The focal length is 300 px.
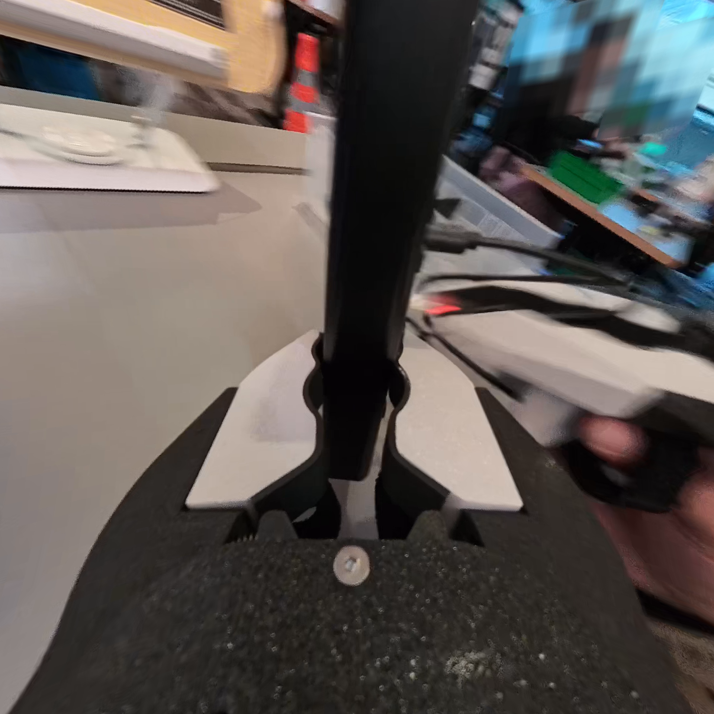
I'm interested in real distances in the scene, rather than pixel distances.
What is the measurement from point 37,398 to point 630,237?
1.75 m

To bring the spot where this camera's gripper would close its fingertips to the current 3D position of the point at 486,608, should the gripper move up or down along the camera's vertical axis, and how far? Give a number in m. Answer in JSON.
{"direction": "down", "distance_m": 0.047}

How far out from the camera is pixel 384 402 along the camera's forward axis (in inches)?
4.23

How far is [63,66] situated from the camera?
1399 mm

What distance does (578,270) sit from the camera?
0.14 metres

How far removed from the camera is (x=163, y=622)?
43 millimetres

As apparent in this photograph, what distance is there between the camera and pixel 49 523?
0.14 meters

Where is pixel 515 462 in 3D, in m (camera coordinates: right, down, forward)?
(0.037, 0.025, 0.070)

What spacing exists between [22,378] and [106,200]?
8.06 inches

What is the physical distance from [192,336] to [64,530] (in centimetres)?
13.1

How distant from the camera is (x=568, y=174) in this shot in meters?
1.43

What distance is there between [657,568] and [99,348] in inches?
12.72

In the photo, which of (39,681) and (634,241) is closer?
(39,681)

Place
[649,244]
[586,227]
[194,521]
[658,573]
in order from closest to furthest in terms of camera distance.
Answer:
[194,521] → [658,573] → [649,244] → [586,227]

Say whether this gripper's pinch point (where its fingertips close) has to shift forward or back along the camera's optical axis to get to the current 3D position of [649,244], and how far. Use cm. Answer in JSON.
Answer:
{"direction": "forward", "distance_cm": 105.8}

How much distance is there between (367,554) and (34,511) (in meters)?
0.18

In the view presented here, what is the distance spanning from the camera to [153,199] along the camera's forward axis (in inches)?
12.33

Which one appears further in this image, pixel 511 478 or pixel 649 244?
pixel 649 244

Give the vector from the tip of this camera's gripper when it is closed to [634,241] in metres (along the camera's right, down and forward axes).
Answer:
(1.133, -0.459, 1.078)

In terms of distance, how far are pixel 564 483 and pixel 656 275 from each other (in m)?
2.02

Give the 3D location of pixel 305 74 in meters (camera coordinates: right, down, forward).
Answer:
(-0.256, -1.390, 1.476)

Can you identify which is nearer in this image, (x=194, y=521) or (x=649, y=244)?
(x=194, y=521)

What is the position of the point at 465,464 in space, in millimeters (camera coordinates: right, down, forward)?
(25, 25, 70)

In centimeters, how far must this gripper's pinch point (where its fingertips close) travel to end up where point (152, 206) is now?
29.9

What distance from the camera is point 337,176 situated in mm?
63

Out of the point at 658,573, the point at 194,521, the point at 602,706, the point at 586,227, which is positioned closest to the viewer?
the point at 602,706

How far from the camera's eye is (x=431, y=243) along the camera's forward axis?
0.15 m
